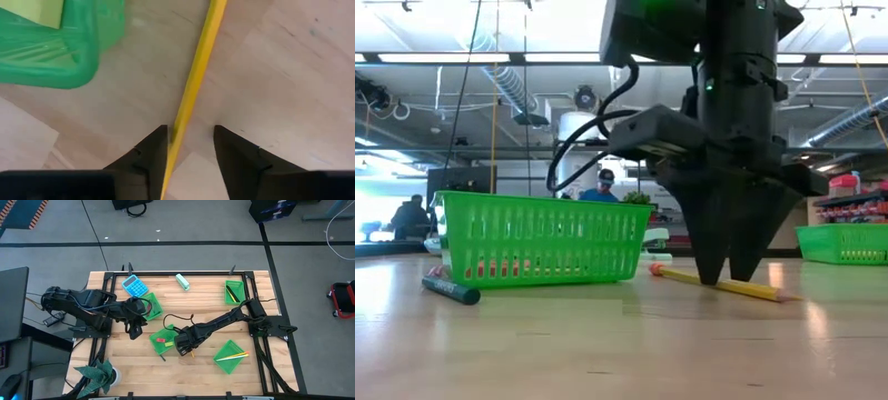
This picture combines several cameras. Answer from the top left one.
In the wrist camera view, aligning the jaws with the green bin at (50,50) takes a move of 3 inches left and 2 inches up.
